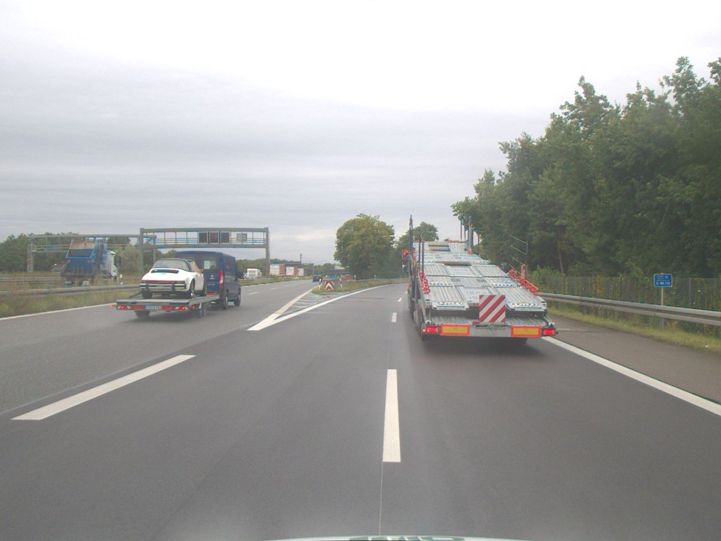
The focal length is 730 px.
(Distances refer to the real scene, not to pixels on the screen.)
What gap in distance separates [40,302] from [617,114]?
81.0 ft

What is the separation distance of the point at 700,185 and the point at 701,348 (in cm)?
796

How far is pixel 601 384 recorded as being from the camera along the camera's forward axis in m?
10.6

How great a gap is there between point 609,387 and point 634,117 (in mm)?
22761

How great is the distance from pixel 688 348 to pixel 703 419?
9.07m

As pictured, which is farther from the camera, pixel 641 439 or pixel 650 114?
pixel 650 114

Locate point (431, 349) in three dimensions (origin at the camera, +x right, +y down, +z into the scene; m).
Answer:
(1.40, 1.51, 14.50)

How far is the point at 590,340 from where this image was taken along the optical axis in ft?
59.4

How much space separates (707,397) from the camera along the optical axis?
9.55 metres

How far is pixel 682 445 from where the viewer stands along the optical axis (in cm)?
674

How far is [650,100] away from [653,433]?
25.7 m

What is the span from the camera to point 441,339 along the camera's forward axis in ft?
44.2

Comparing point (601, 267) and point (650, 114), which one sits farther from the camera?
point (601, 267)

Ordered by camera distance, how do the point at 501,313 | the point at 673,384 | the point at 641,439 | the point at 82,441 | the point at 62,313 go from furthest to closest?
the point at 62,313
the point at 501,313
the point at 673,384
the point at 641,439
the point at 82,441

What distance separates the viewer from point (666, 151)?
89.4ft

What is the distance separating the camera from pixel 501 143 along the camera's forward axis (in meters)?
57.9

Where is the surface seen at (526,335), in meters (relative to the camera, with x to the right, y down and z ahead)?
(3.06, 1.14, 13.38)

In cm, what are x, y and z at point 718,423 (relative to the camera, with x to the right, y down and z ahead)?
(385, 157, 779)

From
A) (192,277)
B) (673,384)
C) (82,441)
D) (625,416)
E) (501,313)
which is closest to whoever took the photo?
(82,441)

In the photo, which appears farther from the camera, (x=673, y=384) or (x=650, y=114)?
(x=650, y=114)

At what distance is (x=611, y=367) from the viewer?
12.6 metres

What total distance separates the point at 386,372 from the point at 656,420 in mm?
4690

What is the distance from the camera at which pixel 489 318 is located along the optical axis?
13.3m
